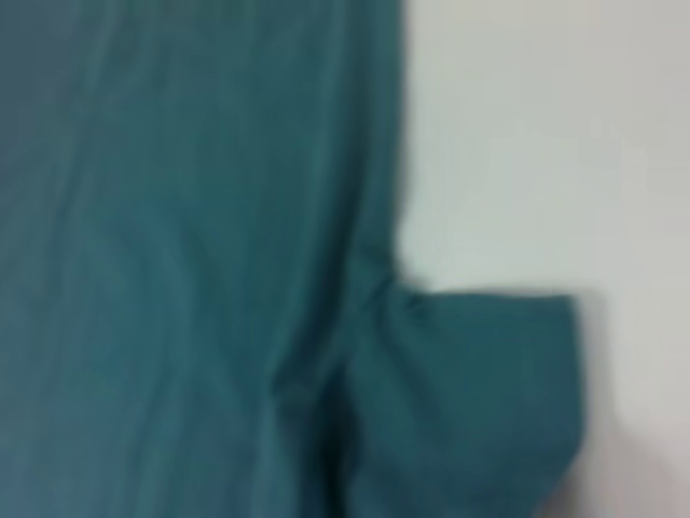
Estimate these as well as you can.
Estimate the camera's range to the spot at pixel (x=8, y=119). Tell me briefly.
Along the camera's viewing axis, the spot at pixel (x=8, y=119) is 50.4 centimeters out.
Estimate the camera's range to the spot at pixel (x=290, y=150). Tell me briefly.
Along the camera's viewing axis, the spot at pixel (x=290, y=150) is 33.4 centimeters out.
Estimate the camera's range to the spot at pixel (x=185, y=237). Tell me briefly.
Along the camera's viewing axis, the spot at pixel (x=185, y=237) is 35.2 centimeters out.
Estimate the camera's range to the spot at pixel (x=574, y=196). Tell me briefly.
Along the camera's viewing axis, the spot at pixel (x=574, y=196) is 24.8 centimeters out.
Estimate the camera's range to the spot at pixel (x=461, y=291). Tell me briefly.
Along the camera's viewing axis, the spot at pixel (x=461, y=291) is 26.3 centimeters out.
